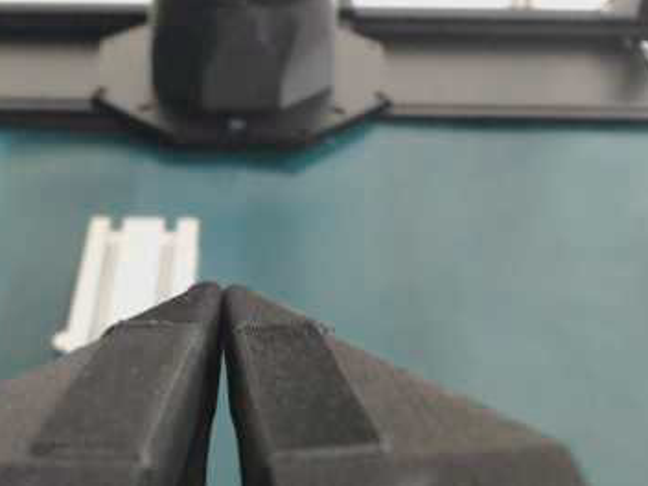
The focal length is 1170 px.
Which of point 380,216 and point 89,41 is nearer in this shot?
point 380,216

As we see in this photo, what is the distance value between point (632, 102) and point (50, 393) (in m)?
0.804

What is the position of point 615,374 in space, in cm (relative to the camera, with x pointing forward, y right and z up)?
(59.3, 14.5, -6.6)

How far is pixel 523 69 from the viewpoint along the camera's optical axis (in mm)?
911

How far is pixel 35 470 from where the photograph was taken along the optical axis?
3.65 inches

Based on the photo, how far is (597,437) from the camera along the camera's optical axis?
554mm

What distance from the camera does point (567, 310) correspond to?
63.9 centimetres

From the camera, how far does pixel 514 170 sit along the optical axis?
0.769 meters

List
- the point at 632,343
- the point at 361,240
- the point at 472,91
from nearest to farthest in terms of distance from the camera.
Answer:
the point at 632,343
the point at 361,240
the point at 472,91

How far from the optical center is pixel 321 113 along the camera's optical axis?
79.7 centimetres

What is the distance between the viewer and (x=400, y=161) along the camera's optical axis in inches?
30.39

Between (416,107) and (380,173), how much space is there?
9.3 centimetres

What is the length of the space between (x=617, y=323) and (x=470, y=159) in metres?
0.187

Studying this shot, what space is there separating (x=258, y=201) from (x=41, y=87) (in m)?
0.227

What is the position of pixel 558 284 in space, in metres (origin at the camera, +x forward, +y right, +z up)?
(0.658, 0.130, -0.023)

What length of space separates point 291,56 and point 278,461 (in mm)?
686

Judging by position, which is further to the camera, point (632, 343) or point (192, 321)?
point (632, 343)

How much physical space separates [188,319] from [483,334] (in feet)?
1.600

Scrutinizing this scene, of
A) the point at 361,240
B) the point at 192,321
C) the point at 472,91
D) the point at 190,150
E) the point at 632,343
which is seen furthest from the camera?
the point at 472,91

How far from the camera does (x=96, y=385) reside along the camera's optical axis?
0.375ft

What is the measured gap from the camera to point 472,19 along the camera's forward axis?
0.965m

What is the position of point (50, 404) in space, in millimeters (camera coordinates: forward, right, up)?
(109, -26, -15)

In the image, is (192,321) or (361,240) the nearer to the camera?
(192,321)
